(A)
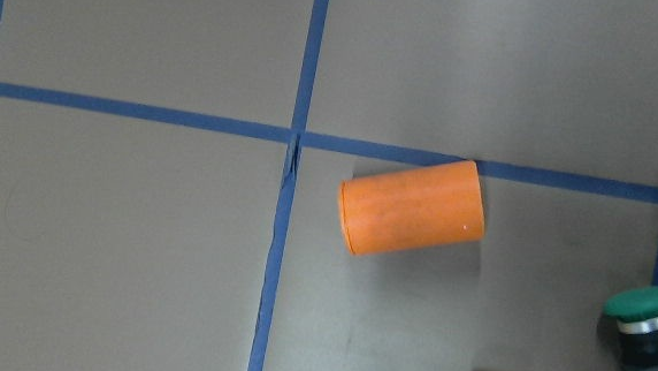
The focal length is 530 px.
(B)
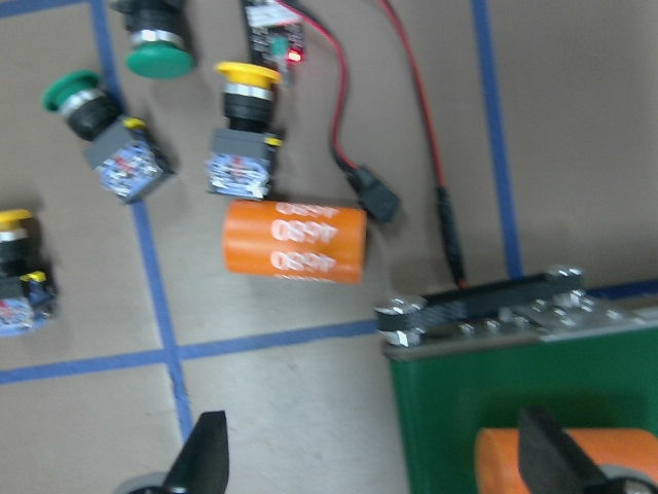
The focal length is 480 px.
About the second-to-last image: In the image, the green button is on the right.
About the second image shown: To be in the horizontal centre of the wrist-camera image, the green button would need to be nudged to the right.
